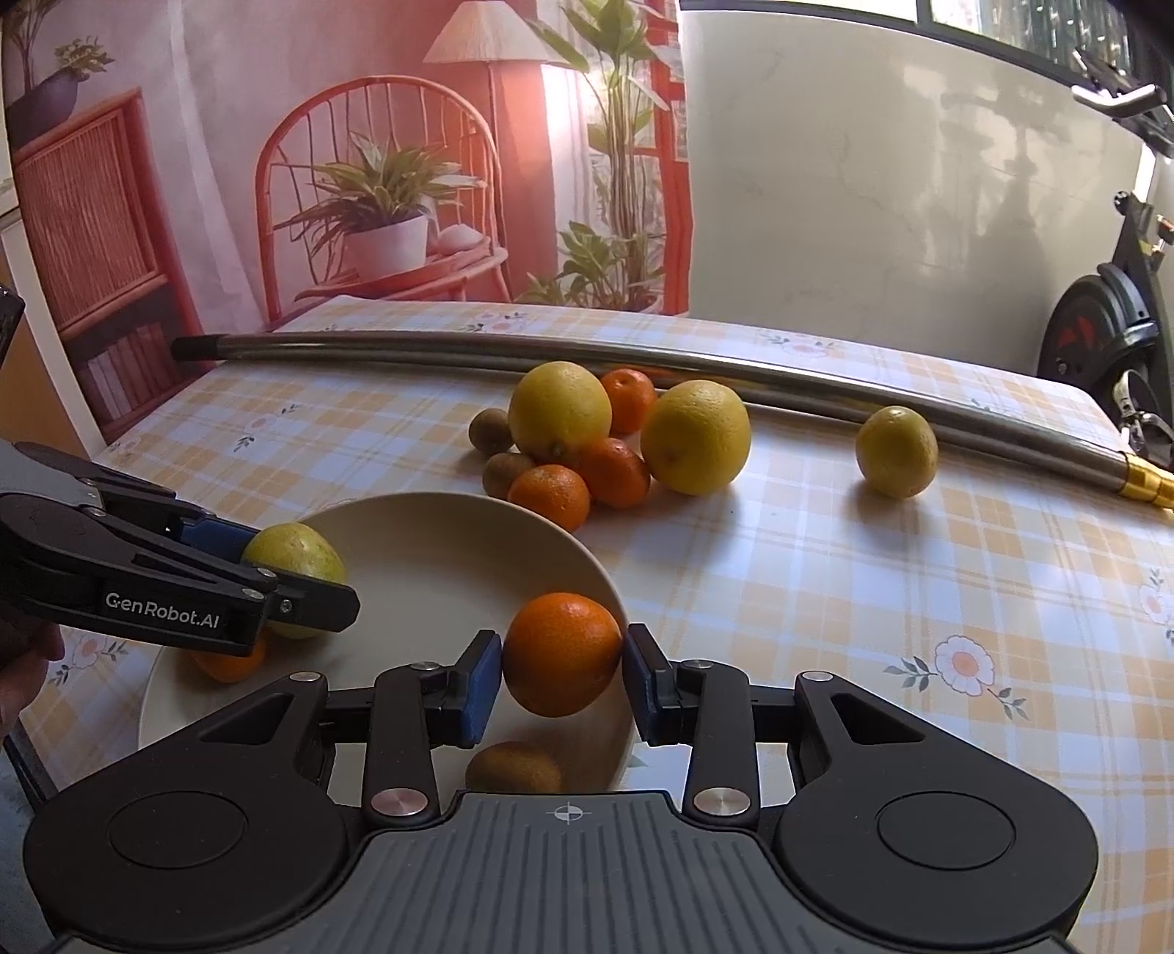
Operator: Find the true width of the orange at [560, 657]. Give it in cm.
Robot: 2.9
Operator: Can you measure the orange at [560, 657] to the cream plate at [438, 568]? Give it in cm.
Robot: 12.6
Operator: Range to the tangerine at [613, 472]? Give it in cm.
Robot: 25.7
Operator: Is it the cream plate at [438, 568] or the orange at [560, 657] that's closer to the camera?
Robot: orange
